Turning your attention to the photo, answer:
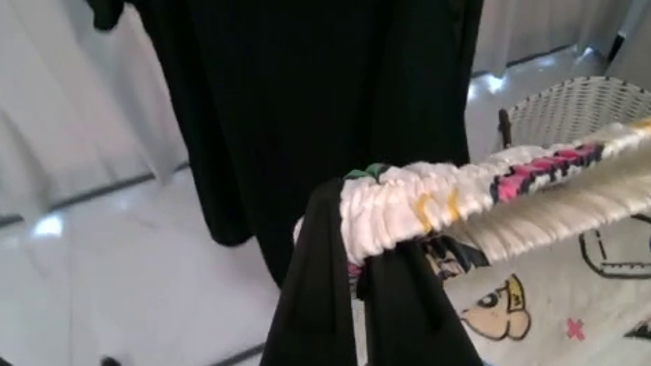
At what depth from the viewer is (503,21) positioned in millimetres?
1523

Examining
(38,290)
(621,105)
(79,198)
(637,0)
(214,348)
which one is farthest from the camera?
(637,0)

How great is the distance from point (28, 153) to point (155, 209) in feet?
1.244

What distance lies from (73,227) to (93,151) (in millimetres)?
235

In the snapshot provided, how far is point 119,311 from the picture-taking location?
109.1 centimetres

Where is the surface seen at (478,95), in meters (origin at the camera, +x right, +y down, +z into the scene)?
(0.538, -0.305, 1.622)

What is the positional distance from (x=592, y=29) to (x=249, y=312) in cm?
158.2

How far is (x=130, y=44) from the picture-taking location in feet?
3.922

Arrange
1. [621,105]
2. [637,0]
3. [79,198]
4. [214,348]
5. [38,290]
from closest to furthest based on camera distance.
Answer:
[621,105], [214,348], [38,290], [79,198], [637,0]

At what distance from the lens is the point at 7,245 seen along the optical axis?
1274 mm

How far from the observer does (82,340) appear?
1040 millimetres

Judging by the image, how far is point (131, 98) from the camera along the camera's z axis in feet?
4.103

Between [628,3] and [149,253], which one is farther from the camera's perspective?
[628,3]

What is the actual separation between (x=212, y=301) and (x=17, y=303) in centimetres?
52.5

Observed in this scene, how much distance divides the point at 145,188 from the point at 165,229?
0.196 m

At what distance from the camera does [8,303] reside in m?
1.125

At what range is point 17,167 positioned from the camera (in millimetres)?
1234

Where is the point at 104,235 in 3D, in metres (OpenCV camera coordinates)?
(-0.644, 0.153, 1.276)

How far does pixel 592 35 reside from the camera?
5.614 feet

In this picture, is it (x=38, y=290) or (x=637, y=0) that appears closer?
(x=38, y=290)

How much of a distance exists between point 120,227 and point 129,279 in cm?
20.3

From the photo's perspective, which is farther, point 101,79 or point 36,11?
point 101,79

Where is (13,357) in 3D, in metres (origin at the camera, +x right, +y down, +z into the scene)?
(-0.745, 0.415, 1.017)
